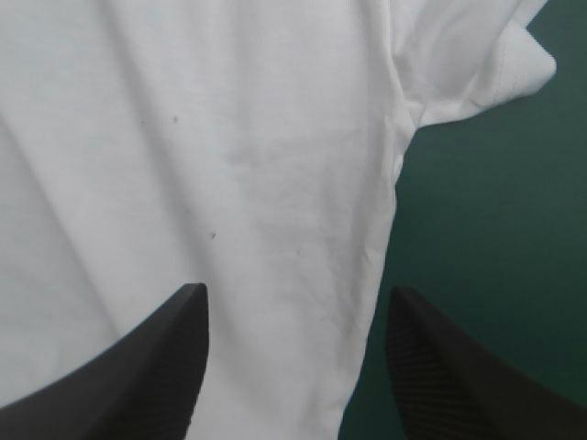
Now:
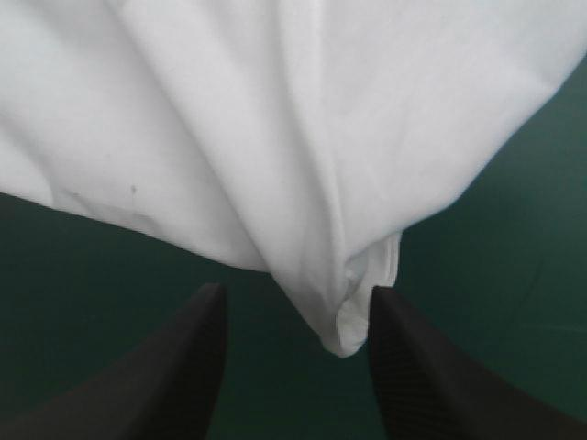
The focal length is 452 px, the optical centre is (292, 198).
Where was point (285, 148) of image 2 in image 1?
[265, 365]
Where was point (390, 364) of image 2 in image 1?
on the gripper
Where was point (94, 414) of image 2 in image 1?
on the gripper
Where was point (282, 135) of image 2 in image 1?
[262, 357]
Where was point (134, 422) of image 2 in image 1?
on the gripper
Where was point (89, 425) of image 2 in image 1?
on the gripper
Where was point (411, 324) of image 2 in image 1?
on the gripper
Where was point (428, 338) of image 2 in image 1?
on the gripper
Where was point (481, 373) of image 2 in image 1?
on the gripper
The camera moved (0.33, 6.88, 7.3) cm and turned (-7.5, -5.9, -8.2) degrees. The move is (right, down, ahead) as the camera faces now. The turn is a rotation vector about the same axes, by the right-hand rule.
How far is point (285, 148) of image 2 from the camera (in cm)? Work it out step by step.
Match in image 1: (265, 365)
Lens distortion: small
With the camera's turn undone = (265, 365) rotated by (7.5, 5.9, 8.2) degrees = (293, 298)
Parallax in y = 298 - 148 = 150 px
Pixels from centre = 298 - 198 = 100 px
Depth = (focal length * move down - pixels from centre * move ahead) / parallax = (452 * 6.88 - 100 * 7.3) / 150 = (3109.76 - 730) / 150 = 2379.76 / 150 = 15.9 cm
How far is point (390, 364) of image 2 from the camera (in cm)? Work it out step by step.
Match in image 1: it moves with the camera, so can't triangulate
Depth by eye ≈ 10.0 cm
